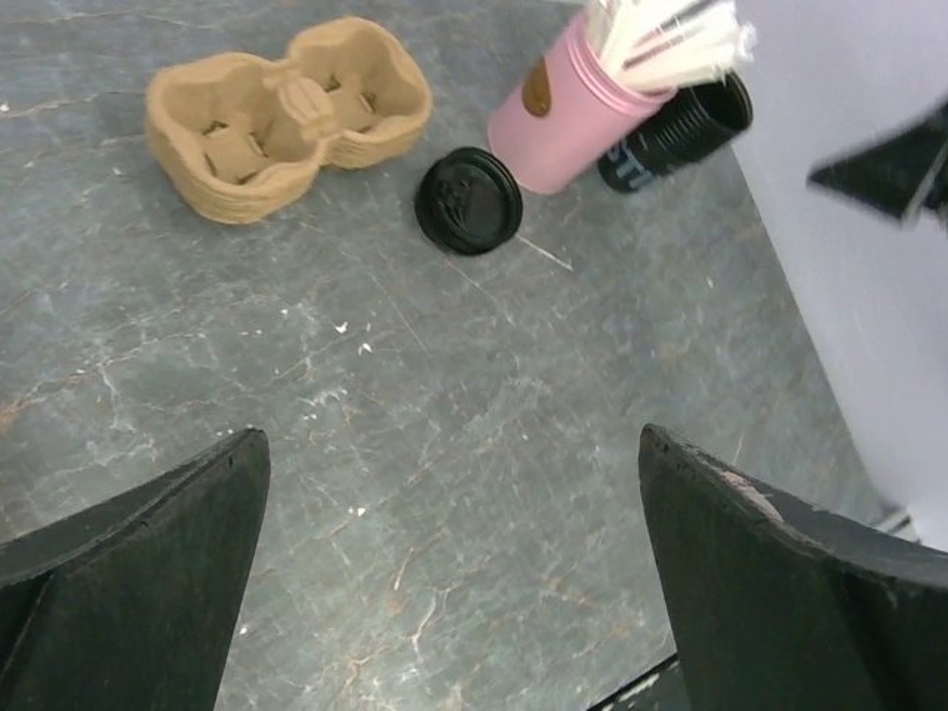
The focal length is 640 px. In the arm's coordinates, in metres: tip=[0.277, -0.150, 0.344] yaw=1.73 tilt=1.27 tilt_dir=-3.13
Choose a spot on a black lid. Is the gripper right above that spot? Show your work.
Black lid: pixel (468, 200)
Going straight down, the gripper lands at: (235, 541)
Offset right in the picture ≈ 0.162 m
Offset up in the picture ≈ 0.294 m
Picture right, in the arm's axes = (cos(yaw), sin(yaw)) = (cos(1.73), sin(1.73)) = (-0.159, 0.987)
Picture up, in the arm's axes = (-sin(yaw), cos(yaw)) = (-0.987, -0.159)
Move = offset right × picture right + offset up × picture up = 0.162 × (-0.159, 0.987) + 0.294 × (-0.987, -0.159) = (-0.316, 0.113) m
New position = tip + move = (0.277, -0.150) + (-0.316, 0.113) = (-0.039, -0.037) m
Length of the move = √((-0.316)² + 0.113²) = 0.336 m
Lined up (within 0.02 m)? 0.336 ≥ 0.02, so no
